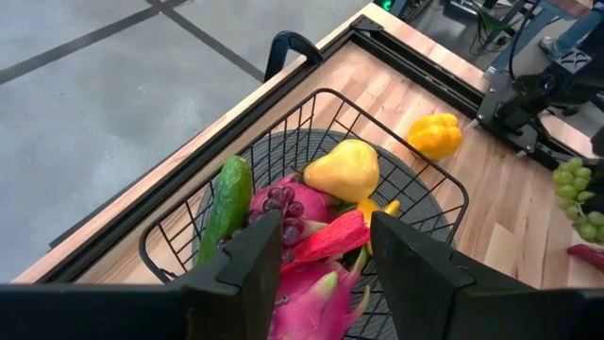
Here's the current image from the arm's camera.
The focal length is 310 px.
> need distance the point at (54, 219) to the green cucumber at (226, 204)
Options: 104in | 207in | 26in | 52in
52in
> Is it more than 20in from the camera to the green cucumber at (226, 204)?
Options: Yes | No
No
> Estimate how far from the lens the point at (202, 200) is.
Options: 70in | 16in | 33in
16in
> what is distance between the point at (293, 197) and the point at (142, 265)
Options: 8in | 11in
8in
> Tell me the distance between the point at (43, 202) and the point at (202, 200).
Options: 49in | 125in | 199in | 78in
49in
> Report the depth value at the point at (367, 97).
Options: 50in | 23in
23in
> What's the depth of the point at (54, 219) in this frame?
Options: 48in | 103in | 222in | 481in
48in
> What's the depth of the point at (43, 202) in this frame?
Options: 49in | 28in
49in
